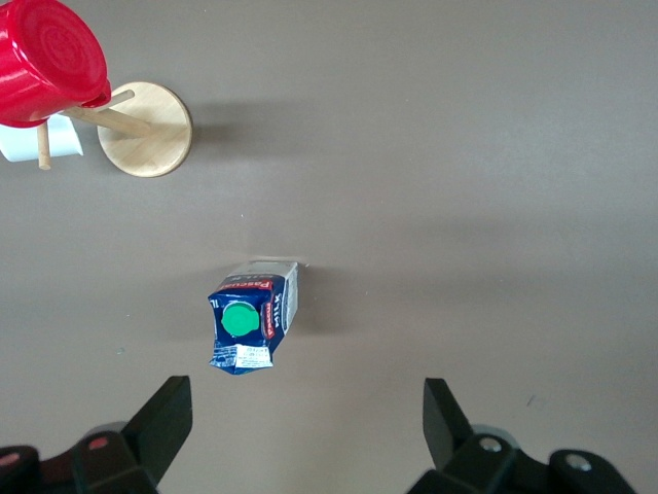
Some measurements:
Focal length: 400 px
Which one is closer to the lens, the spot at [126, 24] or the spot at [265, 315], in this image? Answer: the spot at [265, 315]
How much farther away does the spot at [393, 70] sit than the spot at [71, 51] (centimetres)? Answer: about 26.4 centimeters
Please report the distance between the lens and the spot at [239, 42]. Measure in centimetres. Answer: about 52.7 centimeters
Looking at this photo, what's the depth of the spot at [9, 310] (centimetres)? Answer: about 58.2 centimeters
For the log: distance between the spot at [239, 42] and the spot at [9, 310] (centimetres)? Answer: about 50.9 centimeters
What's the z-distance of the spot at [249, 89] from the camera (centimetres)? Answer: about 53.6 centimeters
